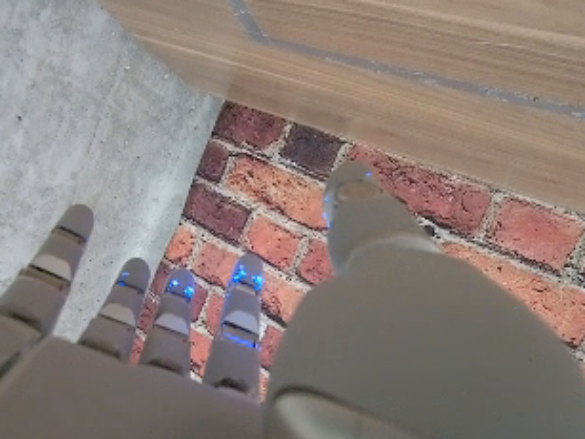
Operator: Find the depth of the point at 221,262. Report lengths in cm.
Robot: About 67 cm
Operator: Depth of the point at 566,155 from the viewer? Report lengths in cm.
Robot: About 42 cm
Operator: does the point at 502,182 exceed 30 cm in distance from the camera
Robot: Yep
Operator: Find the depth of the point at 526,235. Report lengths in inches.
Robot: About 23 in
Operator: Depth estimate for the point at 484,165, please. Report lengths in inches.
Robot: About 21 in
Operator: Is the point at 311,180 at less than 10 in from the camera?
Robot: Nope
